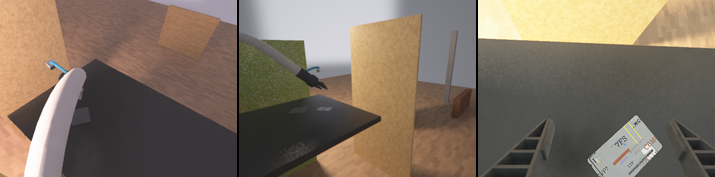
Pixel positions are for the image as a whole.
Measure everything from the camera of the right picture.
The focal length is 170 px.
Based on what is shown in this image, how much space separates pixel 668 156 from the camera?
21.9 cm

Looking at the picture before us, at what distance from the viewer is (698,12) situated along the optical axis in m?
1.260

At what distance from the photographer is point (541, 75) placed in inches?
8.41

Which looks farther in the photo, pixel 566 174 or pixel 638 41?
pixel 638 41

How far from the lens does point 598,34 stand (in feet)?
2.958

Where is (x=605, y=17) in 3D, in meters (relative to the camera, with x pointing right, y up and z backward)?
(0.039, 0.325, -0.759)

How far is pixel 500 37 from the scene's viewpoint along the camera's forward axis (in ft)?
3.188

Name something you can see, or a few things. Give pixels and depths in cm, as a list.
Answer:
- card (625,151): 21.0 cm

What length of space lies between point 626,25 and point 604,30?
11.4 cm

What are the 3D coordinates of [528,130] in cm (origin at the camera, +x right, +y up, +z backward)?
(-8.0, -4.9, -19.7)

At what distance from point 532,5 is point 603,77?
23.81 inches

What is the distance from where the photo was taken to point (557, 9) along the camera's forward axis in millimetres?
698

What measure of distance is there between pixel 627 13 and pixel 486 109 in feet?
2.306

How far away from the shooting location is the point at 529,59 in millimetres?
215

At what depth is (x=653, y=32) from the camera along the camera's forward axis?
115.4cm

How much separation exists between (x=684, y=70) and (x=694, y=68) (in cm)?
1.7

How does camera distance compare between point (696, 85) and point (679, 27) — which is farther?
point (679, 27)

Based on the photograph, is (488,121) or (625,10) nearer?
(488,121)
